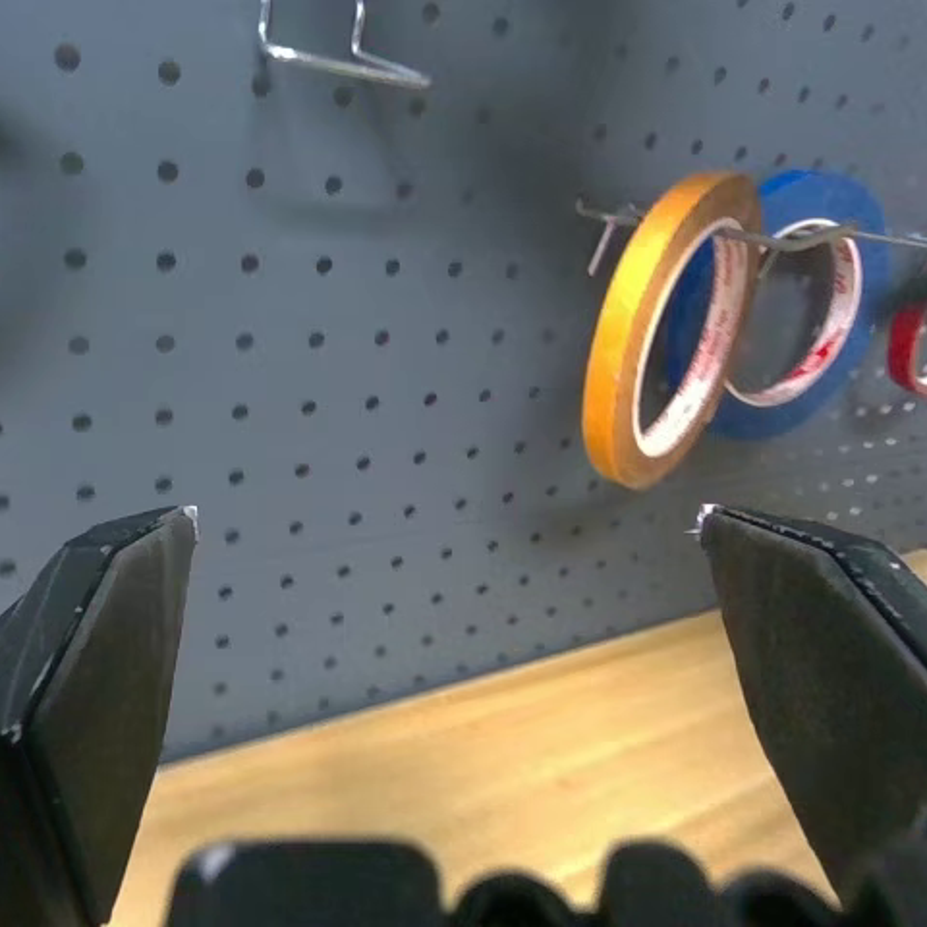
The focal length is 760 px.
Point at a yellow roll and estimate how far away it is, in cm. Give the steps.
Position in the image: (628, 452)
Endpoints: (620, 481), (718, 172)
Span in pixels = sqrt((718 - 620)^2 + (481 - 172)^2) = 324 px
Actual span ≈ 9.6 cm
Distance = focal length * actual span / span in pixels = 760 * 9.6 / 324 = 22.5 cm
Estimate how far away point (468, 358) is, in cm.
29.3
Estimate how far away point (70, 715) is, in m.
0.066
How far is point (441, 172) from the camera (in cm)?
25.2
